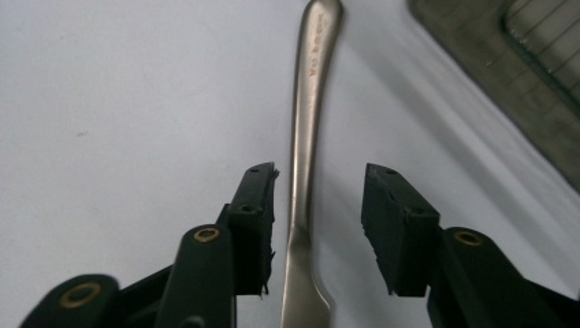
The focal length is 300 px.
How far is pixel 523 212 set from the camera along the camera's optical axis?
0.127 metres

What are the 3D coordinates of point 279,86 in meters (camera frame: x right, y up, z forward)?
(-0.004, 0.036, 0.135)

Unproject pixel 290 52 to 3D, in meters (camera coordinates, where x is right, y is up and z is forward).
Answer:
(0.001, 0.052, 0.135)

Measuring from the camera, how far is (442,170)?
129 mm

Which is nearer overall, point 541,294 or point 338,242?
point 541,294

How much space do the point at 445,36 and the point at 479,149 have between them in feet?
0.169

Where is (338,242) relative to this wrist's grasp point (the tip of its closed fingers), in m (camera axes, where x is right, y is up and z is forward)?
(0.013, -0.026, 0.017)

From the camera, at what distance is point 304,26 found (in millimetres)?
135

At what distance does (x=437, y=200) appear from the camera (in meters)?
0.129

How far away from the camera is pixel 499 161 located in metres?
0.129

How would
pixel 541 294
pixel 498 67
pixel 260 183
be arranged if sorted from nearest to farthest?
pixel 541 294
pixel 260 183
pixel 498 67

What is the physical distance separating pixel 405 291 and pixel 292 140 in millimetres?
78

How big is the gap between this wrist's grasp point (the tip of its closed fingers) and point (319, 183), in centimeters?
2.0

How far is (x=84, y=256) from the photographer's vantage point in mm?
135

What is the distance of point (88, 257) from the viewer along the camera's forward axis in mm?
135

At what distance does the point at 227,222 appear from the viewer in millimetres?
72

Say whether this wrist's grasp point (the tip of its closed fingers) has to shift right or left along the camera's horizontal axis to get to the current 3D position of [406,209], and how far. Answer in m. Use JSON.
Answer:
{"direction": "right", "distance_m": 0.020}

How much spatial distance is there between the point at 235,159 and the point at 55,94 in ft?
0.303

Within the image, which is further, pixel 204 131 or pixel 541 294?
pixel 204 131

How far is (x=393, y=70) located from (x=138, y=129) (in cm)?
11.9

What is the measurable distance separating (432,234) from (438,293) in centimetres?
1.3

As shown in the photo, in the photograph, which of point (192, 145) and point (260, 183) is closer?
point (260, 183)

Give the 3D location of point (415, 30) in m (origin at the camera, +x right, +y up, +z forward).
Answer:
(0.057, 0.061, 0.133)

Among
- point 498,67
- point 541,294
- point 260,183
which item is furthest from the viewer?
point 498,67

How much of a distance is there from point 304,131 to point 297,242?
0.161 feet

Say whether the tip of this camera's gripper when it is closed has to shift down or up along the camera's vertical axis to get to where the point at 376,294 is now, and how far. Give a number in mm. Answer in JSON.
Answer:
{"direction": "down", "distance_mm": 48}

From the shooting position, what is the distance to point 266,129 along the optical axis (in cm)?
13.4
